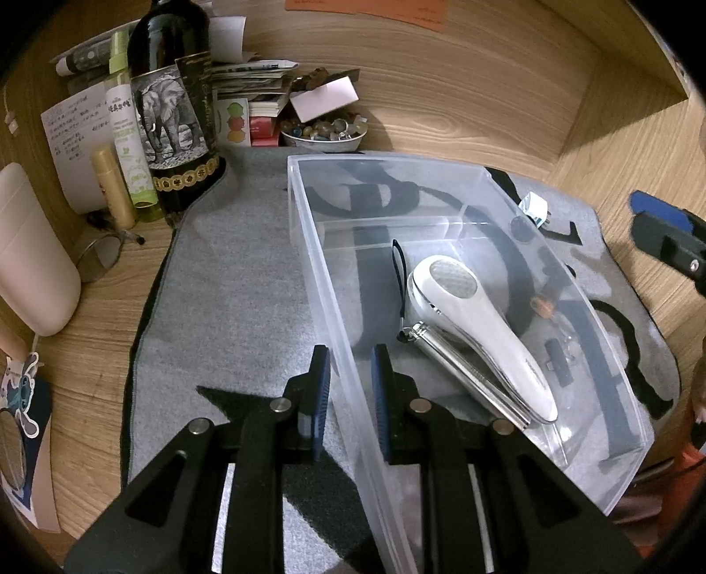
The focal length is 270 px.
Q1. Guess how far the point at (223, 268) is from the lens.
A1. Roughly 0.194 m.

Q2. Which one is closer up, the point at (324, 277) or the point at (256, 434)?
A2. The point at (256, 434).

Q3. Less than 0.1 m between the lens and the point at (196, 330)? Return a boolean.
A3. False

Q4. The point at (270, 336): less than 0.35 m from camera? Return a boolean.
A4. True

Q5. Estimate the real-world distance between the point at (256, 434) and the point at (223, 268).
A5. Roughly 0.159 m.

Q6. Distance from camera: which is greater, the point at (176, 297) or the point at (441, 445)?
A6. The point at (176, 297).

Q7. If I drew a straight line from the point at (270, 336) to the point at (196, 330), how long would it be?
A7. Roughly 0.054 m.

